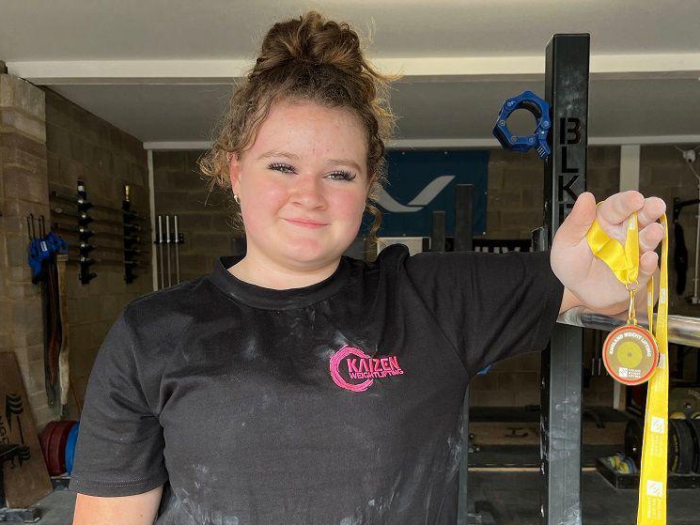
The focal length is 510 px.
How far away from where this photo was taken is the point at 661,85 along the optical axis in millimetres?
3768

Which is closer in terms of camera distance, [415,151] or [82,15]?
[82,15]

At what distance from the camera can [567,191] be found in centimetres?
113

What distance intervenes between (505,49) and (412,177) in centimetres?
241

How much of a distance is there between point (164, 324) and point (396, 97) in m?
3.66

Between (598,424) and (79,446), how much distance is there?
511cm

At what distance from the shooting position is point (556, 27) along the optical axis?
9.42 feet

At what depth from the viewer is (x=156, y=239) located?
569 centimetres

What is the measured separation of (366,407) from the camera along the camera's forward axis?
0.78 meters

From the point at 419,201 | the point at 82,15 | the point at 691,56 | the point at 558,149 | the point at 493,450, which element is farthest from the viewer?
the point at 419,201

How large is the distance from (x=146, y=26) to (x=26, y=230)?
1564 millimetres

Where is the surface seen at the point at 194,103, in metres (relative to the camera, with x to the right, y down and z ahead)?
(-1.28, -1.31, 4.28)

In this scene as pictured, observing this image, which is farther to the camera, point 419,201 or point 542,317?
point 419,201

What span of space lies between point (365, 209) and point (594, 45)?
9.32ft

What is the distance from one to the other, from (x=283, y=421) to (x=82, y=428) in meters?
0.34

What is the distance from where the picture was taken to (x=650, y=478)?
0.59 meters

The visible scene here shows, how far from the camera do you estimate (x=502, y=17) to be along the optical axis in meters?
2.76

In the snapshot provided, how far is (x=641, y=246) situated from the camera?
0.62 meters

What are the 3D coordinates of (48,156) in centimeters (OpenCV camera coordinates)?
(-221, -78, 384)

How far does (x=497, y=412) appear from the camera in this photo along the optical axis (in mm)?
5264

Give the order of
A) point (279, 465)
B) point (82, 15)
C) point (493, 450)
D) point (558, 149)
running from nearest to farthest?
1. point (279, 465)
2. point (558, 149)
3. point (82, 15)
4. point (493, 450)

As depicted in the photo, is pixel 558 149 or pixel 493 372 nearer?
pixel 558 149

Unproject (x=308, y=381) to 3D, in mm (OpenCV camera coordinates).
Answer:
(-63, 185, 794)
